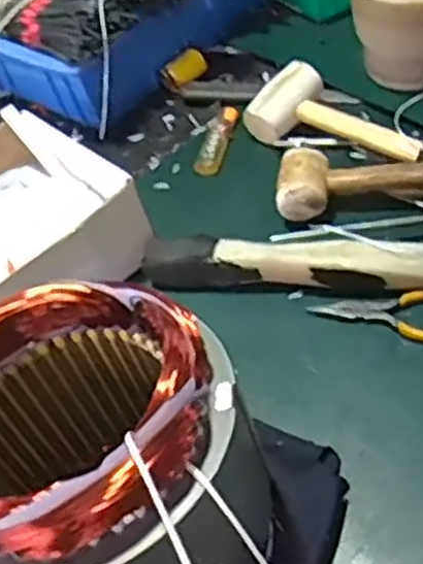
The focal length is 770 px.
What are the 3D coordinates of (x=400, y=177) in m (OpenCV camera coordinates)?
(0.158, -0.087, 0.621)

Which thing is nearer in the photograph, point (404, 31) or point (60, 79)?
point (404, 31)

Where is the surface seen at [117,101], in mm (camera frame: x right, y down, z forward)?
(-92, -181, 786)

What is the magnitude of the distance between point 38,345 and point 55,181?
31.2 cm

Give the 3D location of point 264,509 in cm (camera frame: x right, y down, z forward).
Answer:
(3.1, 12.8, 43.7)

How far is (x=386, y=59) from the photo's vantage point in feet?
2.363

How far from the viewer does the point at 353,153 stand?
70.6 centimetres

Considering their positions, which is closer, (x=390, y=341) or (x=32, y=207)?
(x=390, y=341)

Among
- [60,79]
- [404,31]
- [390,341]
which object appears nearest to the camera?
[390,341]

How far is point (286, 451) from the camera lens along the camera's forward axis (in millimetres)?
489

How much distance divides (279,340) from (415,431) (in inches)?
4.97

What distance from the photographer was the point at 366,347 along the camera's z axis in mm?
554

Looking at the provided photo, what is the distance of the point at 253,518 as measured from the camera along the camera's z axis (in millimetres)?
433

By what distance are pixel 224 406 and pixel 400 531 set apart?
0.169m

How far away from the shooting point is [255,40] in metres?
0.877

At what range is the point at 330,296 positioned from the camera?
0.591m

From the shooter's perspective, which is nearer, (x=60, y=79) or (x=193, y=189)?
(x=193, y=189)

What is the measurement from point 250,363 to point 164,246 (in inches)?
5.00

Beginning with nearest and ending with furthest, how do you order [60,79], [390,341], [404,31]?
[390,341] < [404,31] < [60,79]

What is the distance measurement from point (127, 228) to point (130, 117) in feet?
0.776

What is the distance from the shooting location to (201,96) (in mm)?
797

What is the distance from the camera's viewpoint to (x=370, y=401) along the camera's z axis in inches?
20.61

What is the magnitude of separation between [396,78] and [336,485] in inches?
17.06
